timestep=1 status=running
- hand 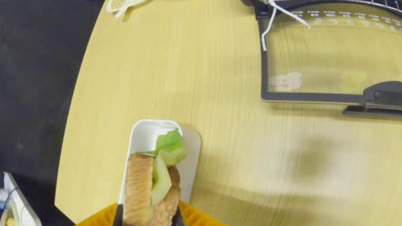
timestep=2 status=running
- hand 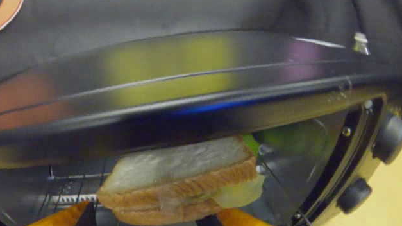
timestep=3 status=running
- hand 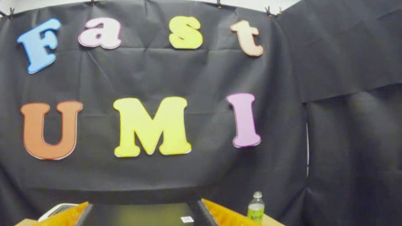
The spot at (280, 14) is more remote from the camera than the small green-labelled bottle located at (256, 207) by 0.685 metres.
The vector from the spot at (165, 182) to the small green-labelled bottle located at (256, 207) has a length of 0.422 metres.
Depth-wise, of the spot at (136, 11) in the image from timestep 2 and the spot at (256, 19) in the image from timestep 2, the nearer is the spot at (136, 11) in the image from timestep 2.
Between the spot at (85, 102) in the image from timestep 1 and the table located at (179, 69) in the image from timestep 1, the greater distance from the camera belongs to the spot at (85, 102) in the image from timestep 1.
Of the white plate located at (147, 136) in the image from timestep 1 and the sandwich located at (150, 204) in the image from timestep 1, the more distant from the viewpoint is the white plate.
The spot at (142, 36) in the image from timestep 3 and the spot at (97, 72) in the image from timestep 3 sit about 0.346 metres from each other.
